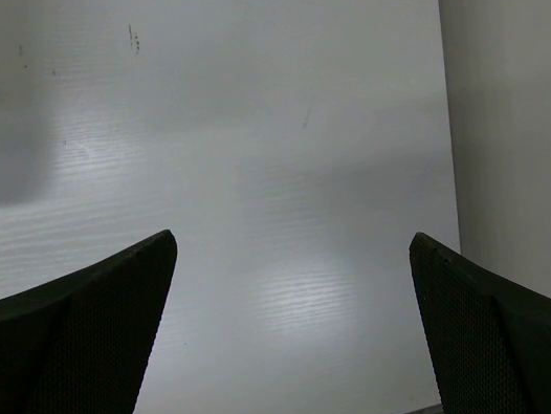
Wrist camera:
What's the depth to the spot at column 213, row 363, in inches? It's 13 inches away.
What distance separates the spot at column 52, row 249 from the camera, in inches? The spot at column 52, row 249 sits about 12 inches away.
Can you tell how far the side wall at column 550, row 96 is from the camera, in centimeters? The camera is 29 centimeters from the side wall at column 550, row 96.
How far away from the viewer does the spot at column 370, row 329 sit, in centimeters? It's about 34 centimeters away.
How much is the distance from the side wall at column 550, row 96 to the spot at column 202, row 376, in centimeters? I get 34 centimeters.
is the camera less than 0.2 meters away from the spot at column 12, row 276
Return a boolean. false
